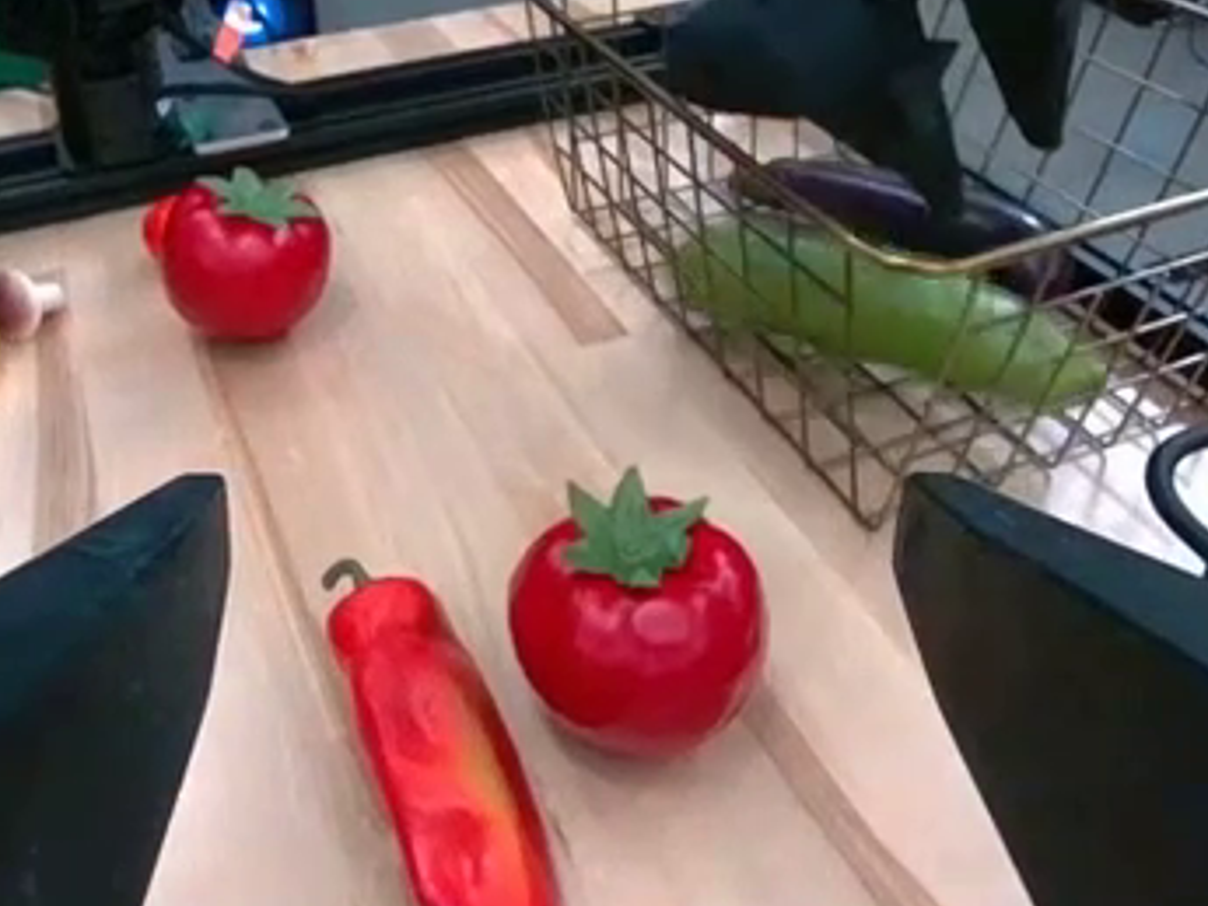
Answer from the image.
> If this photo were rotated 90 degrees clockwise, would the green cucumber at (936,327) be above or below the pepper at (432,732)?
below
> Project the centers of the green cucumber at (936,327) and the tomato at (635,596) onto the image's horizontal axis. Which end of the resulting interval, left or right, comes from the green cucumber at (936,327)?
right
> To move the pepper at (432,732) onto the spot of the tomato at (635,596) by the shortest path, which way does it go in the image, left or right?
right
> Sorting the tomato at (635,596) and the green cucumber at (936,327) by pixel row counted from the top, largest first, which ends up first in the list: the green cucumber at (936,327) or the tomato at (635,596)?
the tomato
